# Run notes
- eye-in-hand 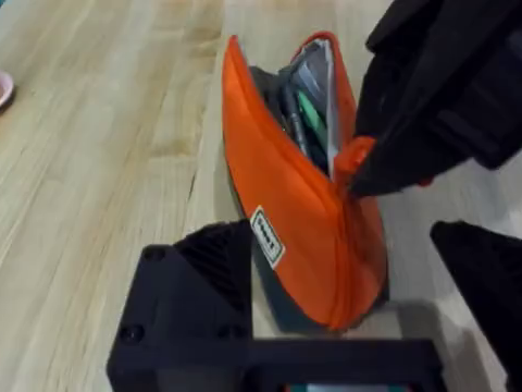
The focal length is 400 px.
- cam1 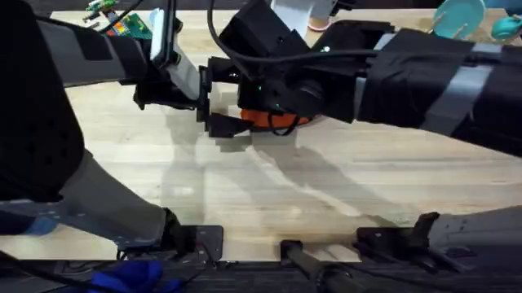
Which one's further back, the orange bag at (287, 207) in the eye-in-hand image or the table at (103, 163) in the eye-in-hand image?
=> The table
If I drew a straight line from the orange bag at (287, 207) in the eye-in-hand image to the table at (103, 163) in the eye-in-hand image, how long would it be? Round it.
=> 0.21 m
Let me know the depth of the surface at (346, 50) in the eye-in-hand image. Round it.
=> 0.44 m
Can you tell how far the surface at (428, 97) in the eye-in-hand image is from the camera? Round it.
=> 0.12 m
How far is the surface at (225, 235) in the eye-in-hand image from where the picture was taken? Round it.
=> 0.17 m
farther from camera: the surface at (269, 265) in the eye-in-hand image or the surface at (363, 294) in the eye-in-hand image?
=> The surface at (269, 265) in the eye-in-hand image
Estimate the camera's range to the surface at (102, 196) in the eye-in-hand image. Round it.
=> 0.33 m
